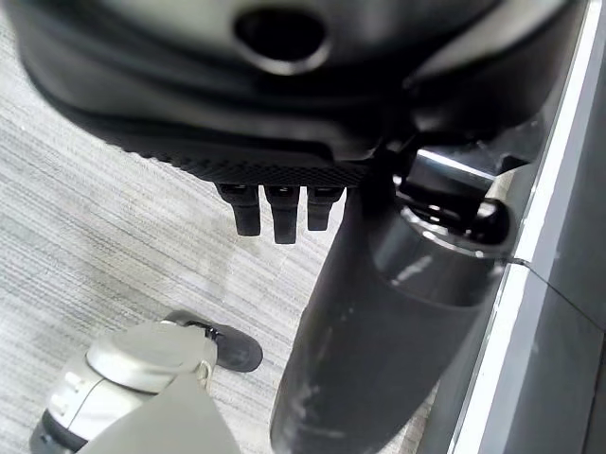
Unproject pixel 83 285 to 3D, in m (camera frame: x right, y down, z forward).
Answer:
(-0.384, 0.078, 0.473)

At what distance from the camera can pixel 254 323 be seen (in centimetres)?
56.0

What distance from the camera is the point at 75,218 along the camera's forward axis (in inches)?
18.80

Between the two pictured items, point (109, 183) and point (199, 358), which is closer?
point (199, 358)

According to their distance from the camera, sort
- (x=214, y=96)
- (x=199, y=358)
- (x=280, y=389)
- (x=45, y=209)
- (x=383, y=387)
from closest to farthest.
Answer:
1. (x=214, y=96)
2. (x=383, y=387)
3. (x=280, y=389)
4. (x=199, y=358)
5. (x=45, y=209)

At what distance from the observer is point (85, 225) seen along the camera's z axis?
48.2 centimetres

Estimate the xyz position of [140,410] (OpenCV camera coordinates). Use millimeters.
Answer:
(-98, 96, 159)

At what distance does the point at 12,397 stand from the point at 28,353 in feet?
0.23

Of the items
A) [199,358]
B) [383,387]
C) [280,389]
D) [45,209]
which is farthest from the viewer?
[45,209]

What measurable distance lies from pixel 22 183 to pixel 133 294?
246 mm

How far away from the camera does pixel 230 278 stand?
554 mm

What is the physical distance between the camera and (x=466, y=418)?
1.700 ft

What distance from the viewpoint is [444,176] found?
59 mm

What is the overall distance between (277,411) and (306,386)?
2.6cm

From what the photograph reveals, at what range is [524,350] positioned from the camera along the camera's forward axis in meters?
0.59

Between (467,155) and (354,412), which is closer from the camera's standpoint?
(467,155)

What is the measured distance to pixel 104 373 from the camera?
0.665ft

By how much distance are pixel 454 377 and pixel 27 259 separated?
781 millimetres

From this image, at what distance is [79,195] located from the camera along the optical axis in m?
0.48

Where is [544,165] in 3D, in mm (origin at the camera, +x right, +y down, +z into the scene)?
(535, -171, 676)

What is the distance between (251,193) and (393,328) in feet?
0.28

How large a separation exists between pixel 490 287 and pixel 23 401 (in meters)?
0.66

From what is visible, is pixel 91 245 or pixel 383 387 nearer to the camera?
pixel 383 387
